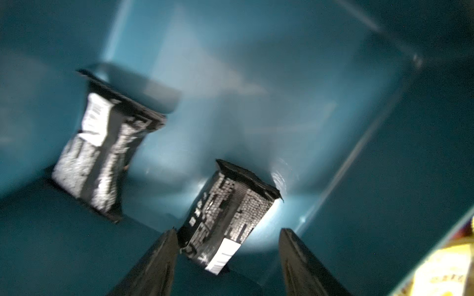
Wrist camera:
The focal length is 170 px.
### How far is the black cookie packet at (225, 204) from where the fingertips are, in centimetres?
The Euclidean distance from the gripper fingertips to the black cookie packet at (225, 204) is 2.2 cm.

